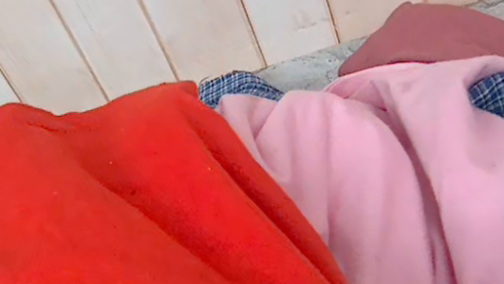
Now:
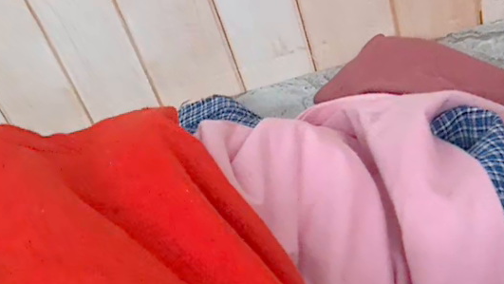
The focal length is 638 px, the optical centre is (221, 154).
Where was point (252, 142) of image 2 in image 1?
[276, 116]
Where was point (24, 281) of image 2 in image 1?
[36, 270]
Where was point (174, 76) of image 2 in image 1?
[192, 52]
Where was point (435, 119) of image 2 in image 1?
[472, 87]
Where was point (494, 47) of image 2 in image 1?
out of view
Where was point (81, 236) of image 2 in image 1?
[96, 220]
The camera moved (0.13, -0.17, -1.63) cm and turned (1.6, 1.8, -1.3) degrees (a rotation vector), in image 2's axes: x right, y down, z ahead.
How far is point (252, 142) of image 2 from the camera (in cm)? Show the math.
Same point in image 1: (276, 116)
Lens distortion: small
Corrected for the turn = (276, 116) rotated by (-1.6, -1.8, 1.3) degrees = (256, 135)
Parallax in y = 135 − 142 = -7 px, too small to triangulate
Depth ≈ 27.4 cm
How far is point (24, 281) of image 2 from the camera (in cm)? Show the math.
Same point in image 1: (36, 270)
Lens distortion: small, but non-square pixels can throw off triangulation
Depth ≈ 19.8 cm
